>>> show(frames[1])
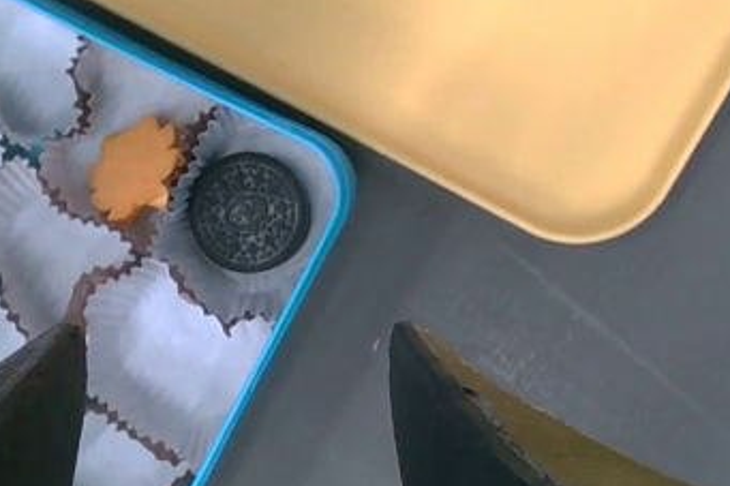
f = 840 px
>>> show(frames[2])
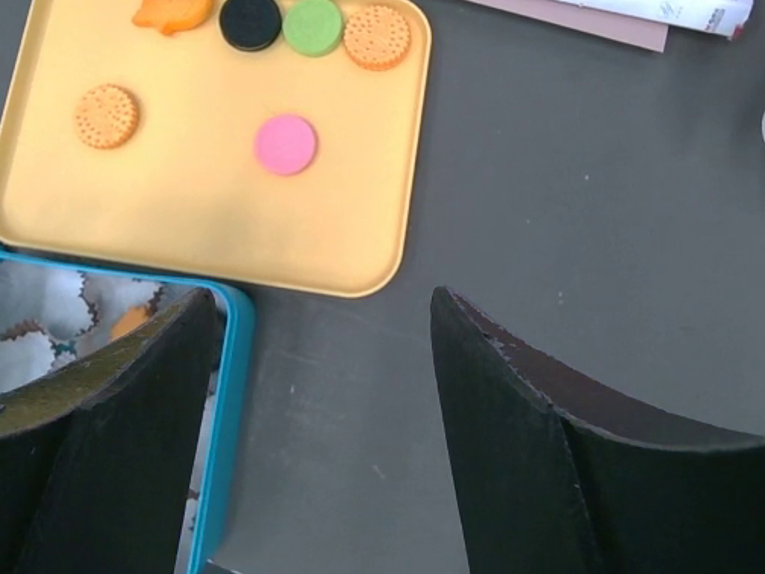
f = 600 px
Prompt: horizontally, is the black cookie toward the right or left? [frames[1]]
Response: left

